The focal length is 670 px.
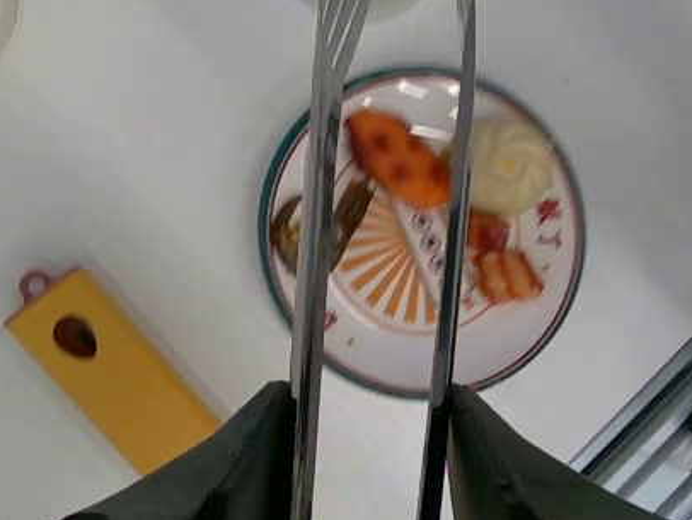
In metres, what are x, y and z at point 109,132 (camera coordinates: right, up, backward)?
(-0.138, 0.074, -0.403)

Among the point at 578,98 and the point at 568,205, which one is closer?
the point at 568,205

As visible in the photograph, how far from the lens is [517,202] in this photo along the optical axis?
38.9cm

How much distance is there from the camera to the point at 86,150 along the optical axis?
1.312 ft

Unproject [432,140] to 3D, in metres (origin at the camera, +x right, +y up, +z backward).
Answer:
(0.053, 0.073, -0.415)

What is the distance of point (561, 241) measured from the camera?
41.1cm

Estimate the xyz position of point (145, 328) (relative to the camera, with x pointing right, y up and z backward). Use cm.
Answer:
(-11.7, -4.0, -39.4)

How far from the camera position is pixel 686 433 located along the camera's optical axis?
42.7 centimetres

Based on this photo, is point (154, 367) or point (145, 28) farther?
point (145, 28)

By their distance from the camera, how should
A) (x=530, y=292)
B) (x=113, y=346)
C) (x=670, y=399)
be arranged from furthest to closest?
(x=670, y=399) → (x=530, y=292) → (x=113, y=346)

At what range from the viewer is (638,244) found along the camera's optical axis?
1.424 feet

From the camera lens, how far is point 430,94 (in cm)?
41.3

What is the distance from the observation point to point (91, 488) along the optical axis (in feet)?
1.252

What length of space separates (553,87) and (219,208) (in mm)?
228

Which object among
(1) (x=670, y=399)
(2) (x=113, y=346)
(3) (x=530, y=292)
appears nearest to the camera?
(2) (x=113, y=346)

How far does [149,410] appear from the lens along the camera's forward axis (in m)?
0.365

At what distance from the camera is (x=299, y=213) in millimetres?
398

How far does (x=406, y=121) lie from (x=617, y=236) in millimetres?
159

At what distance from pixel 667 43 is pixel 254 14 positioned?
0.274 metres

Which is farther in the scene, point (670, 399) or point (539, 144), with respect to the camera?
point (670, 399)

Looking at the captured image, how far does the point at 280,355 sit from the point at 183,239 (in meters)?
0.090

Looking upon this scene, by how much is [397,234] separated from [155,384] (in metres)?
0.166

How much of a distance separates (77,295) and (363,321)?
0.528 feet
